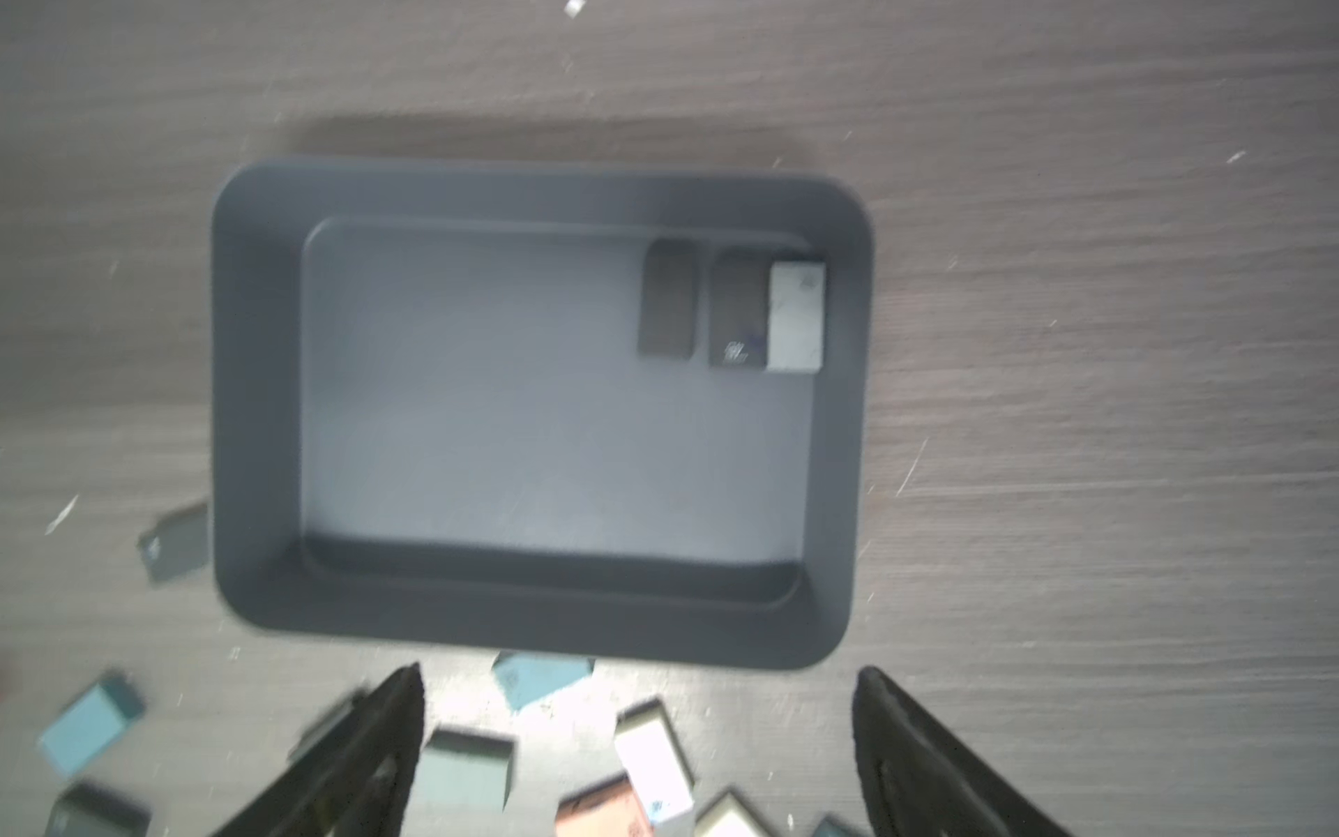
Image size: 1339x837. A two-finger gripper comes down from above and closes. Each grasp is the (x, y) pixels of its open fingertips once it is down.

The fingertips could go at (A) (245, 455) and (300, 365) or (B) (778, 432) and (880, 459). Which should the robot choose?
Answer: B

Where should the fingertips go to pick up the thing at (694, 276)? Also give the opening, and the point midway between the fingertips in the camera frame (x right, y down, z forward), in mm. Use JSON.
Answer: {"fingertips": [[499, 144], [513, 296]], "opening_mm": 64, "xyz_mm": [-65, -86, 216]}

